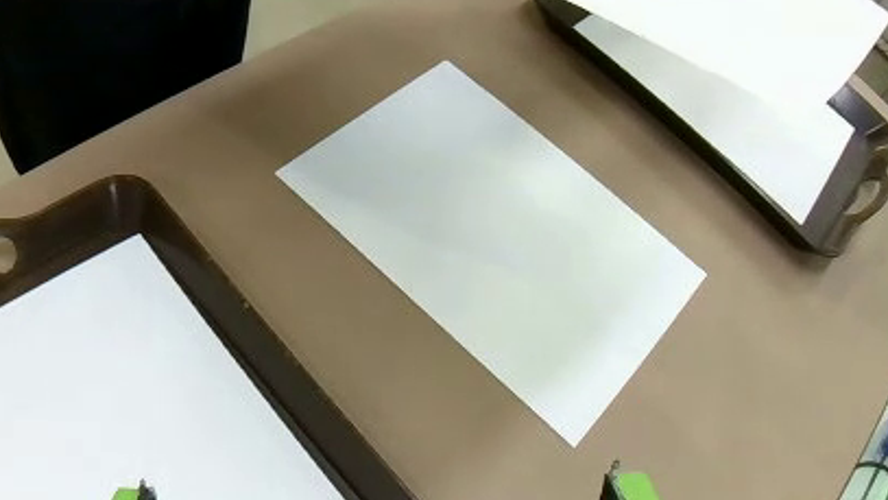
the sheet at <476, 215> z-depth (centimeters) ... 60.3
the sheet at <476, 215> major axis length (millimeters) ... 295
